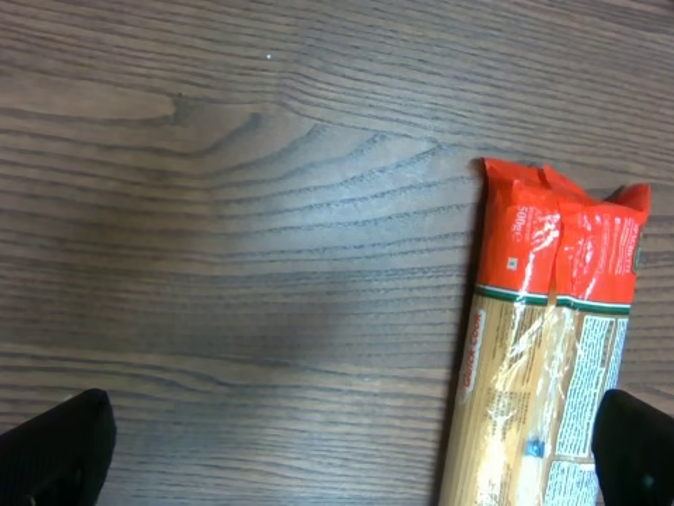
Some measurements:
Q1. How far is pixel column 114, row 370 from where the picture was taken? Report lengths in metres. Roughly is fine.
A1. 0.22

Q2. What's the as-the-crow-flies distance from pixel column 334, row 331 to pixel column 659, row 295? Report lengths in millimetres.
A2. 195

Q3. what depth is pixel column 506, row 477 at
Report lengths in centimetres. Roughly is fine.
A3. 23

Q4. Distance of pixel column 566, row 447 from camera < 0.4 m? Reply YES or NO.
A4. YES

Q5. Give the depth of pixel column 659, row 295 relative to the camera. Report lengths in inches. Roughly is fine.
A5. 10

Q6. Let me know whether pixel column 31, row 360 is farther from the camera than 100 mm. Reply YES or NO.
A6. YES

